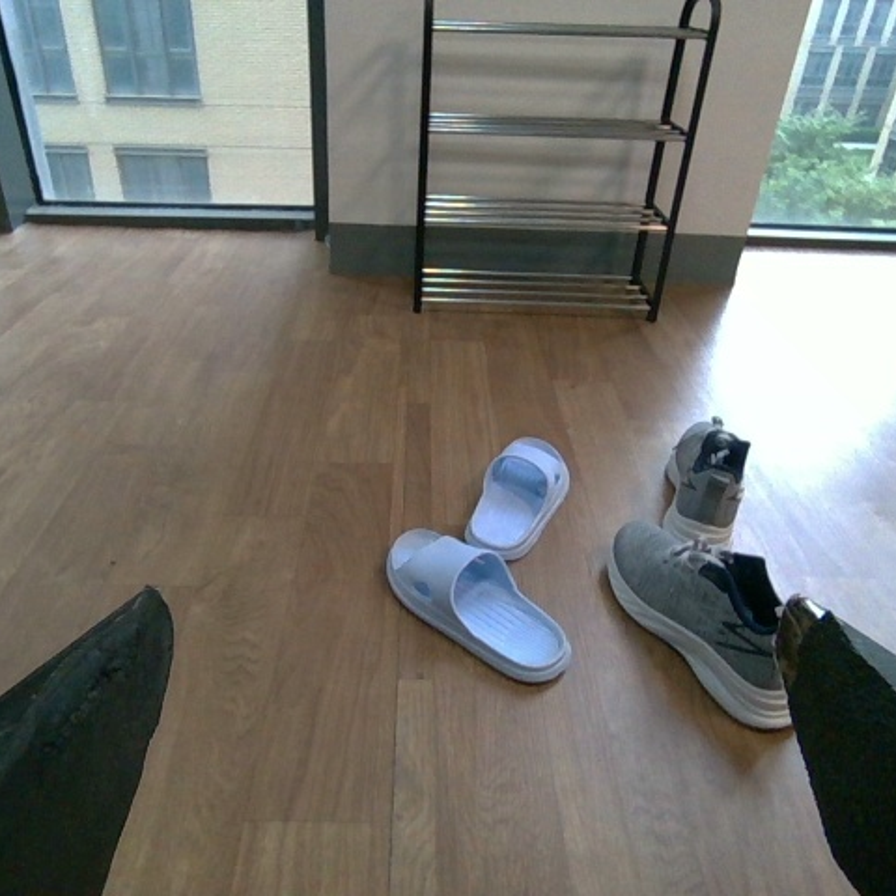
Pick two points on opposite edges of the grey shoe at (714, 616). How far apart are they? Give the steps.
Actual size: about 11.8 cm
Edges: (679, 651), (764, 567)
Size in pixels = sqrt((764 - 679)^2 + (651 - 567)^2) = 120 px
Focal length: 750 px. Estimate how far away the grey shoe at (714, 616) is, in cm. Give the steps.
Depth = focal length * actual size / size in pixels = 750 * 11.8 / 120 = 73.8 cm
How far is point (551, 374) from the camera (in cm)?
127.5
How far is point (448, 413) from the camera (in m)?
1.15
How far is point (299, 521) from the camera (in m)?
0.92
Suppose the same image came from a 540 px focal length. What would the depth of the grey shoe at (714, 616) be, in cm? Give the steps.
Depth = focal length * actual size / size in pixels = 540 * 11.8 / 120 = 53.1 cm
